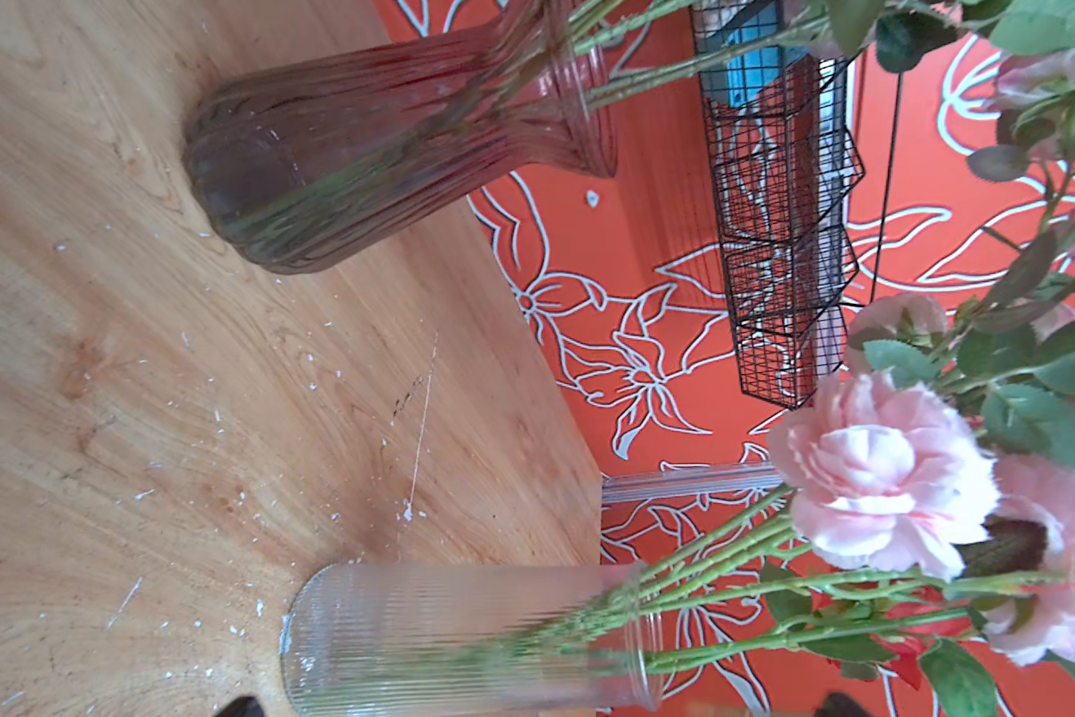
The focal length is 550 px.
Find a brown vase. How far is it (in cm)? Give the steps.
Position in the image: (336, 146)
Endpoints: (193, 185), (599, 53)
Apparent size = sqrt((599 - 193)**2 + (185 - 53)**2) = 427 px
Physical size ~ 22.5 cm
Distance from the camera = focal length * physical size / apparent size = 550 * 22.5 / 427 = 29.0 cm
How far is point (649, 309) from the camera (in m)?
0.773
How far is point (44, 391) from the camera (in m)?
0.219
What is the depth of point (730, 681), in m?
0.848
